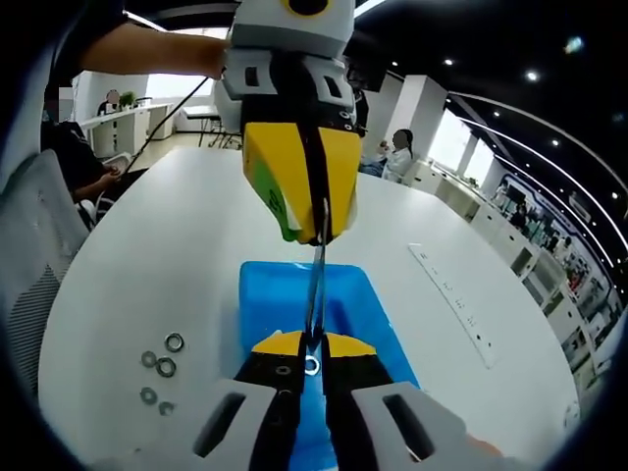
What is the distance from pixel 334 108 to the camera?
0.090 m

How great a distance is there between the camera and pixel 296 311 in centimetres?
20.7

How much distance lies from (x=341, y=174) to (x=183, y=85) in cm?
475.8

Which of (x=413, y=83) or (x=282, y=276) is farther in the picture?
(x=413, y=83)

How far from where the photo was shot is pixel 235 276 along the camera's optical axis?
8.74 inches

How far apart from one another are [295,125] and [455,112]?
5.918 meters

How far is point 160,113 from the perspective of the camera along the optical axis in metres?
2.415

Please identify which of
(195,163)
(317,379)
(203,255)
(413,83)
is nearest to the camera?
(317,379)

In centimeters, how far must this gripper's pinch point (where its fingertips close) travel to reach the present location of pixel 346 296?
9.8

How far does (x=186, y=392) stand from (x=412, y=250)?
0.421 meters

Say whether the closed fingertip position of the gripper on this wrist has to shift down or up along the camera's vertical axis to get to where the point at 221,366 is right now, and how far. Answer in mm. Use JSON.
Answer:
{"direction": "down", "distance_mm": 44}

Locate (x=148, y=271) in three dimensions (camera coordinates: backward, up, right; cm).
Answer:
(-17.9, -3.6, -19.0)

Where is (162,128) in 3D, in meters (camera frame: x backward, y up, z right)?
(-2.635, 2.065, -2.821)

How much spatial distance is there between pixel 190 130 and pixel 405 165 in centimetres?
405.4

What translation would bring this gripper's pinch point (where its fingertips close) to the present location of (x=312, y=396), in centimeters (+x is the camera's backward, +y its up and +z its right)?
(-1.2, -6.9, -0.6)

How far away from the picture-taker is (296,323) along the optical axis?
0.196 metres

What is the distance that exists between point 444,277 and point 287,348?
1.226 ft

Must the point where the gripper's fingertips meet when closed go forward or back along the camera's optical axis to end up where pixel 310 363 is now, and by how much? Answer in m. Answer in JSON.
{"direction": "forward", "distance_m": 0.037}

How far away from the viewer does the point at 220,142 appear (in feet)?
9.487

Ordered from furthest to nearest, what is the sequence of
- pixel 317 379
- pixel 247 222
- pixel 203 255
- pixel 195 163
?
pixel 195 163 > pixel 247 222 > pixel 203 255 > pixel 317 379

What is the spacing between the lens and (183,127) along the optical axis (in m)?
3.187

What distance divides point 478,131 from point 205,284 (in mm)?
6468

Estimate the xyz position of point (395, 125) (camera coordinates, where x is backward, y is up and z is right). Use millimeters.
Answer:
(-3507, 2318, 1626)

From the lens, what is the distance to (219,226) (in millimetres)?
281

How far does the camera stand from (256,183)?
0.083 metres

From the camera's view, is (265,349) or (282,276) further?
(282,276)
